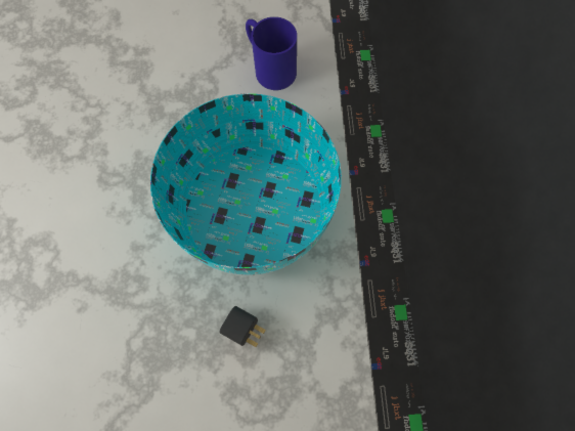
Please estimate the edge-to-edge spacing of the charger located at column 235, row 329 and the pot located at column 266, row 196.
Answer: 0.045m.
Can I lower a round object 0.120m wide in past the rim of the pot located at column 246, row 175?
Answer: Yes.
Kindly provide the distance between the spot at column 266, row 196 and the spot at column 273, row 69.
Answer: 0.207m.
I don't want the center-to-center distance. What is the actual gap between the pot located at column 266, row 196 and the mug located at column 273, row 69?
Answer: 0.092m.
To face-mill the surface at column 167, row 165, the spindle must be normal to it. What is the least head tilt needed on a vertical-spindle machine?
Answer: 83 degrees.
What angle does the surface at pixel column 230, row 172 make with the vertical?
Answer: 90 degrees.
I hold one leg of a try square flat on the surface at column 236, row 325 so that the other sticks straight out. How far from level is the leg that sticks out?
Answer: 90 degrees.
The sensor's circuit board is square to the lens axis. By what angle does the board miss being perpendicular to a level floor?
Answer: 69 degrees.
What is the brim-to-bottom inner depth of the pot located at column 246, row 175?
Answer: 0.113m.
